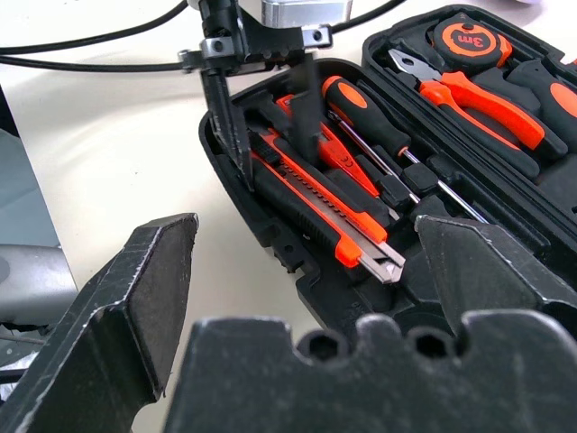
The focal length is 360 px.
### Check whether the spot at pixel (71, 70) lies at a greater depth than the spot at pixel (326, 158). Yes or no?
yes

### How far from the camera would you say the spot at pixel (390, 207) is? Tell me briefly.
22.0 cm, roughly.

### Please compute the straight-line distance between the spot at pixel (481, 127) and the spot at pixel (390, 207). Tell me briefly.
The distance is about 8.8 cm.

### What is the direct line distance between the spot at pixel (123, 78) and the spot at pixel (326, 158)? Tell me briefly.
Roughly 19.4 cm.

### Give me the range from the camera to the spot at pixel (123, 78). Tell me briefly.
It's 30.1 cm away.

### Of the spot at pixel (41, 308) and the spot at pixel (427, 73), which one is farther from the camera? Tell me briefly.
My answer is the spot at pixel (41, 308).

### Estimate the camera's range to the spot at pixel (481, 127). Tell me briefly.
23.8 cm from the camera.

